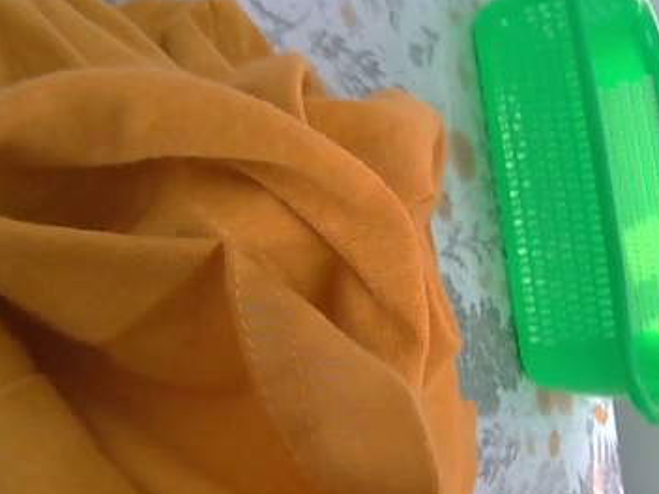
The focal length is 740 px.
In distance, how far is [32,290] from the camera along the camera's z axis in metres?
0.123

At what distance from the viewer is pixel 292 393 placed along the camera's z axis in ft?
0.354

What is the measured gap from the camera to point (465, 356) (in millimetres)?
480

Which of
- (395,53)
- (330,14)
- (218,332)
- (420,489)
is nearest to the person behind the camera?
(420,489)

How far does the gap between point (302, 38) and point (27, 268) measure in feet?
1.022

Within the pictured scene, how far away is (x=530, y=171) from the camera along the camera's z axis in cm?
52.9

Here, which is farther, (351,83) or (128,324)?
(351,83)

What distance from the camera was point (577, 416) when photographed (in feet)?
2.009

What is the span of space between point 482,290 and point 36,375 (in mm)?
416

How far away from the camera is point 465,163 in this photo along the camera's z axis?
1.751ft

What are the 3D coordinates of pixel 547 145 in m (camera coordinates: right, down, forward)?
(0.154, -0.072, 0.516)

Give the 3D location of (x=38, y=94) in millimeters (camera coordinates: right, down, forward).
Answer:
(-45, -24, 123)

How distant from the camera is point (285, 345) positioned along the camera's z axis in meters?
0.111

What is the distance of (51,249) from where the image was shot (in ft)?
0.386

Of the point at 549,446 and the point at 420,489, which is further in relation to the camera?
the point at 549,446

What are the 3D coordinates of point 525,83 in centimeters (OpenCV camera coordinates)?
(14.3, -11.9, 53.5)

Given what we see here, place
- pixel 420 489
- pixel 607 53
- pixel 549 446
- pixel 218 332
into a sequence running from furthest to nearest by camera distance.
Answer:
pixel 607 53
pixel 549 446
pixel 218 332
pixel 420 489

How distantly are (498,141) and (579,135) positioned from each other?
78 mm

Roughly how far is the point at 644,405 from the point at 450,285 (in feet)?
0.499

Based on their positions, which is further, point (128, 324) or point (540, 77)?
point (540, 77)

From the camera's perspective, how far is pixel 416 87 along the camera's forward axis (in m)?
0.499

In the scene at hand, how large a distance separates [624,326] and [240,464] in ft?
1.289

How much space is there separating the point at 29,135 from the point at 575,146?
430mm
